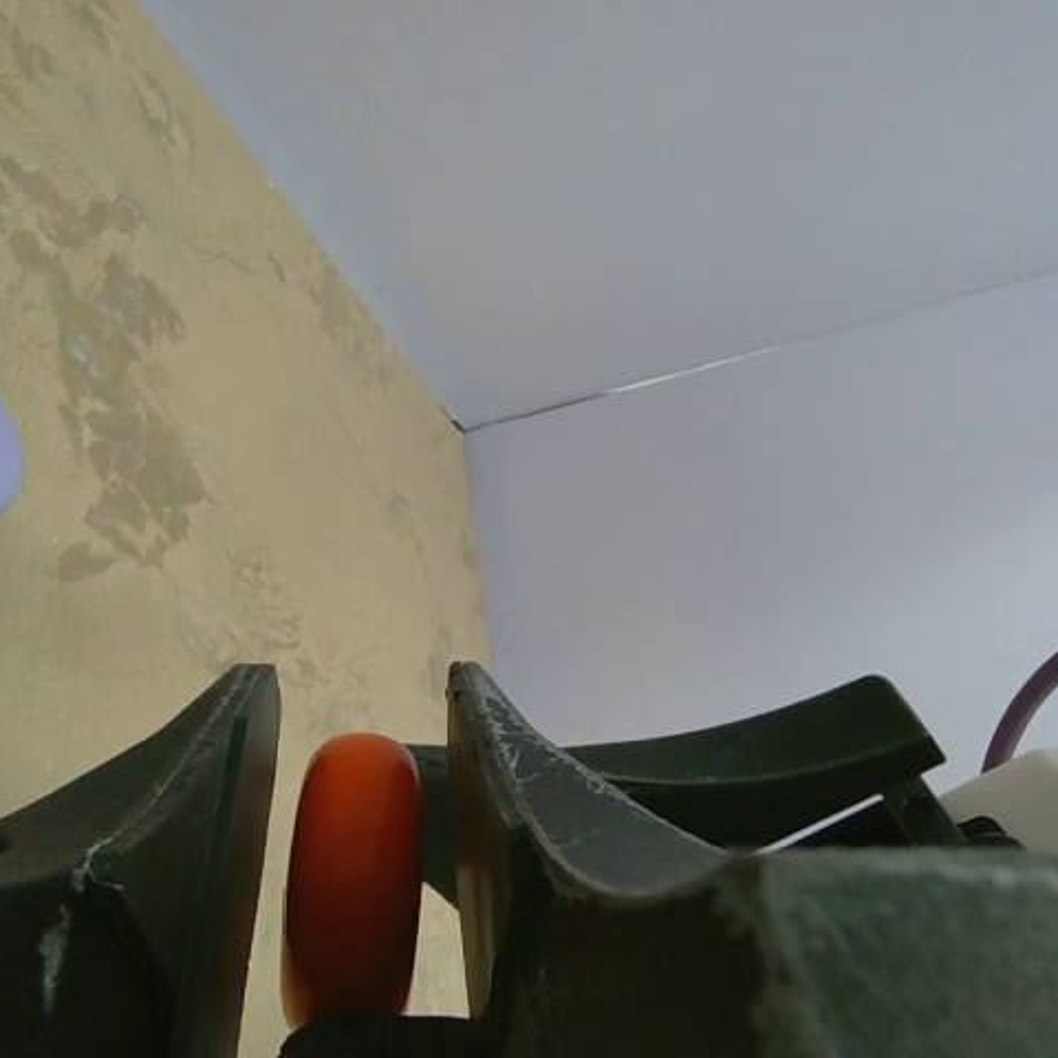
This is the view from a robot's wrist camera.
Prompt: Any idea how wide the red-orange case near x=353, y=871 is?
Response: 20 millimeters

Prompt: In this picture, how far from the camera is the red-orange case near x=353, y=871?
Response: 126 millimeters

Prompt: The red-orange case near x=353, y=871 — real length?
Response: 41 millimeters

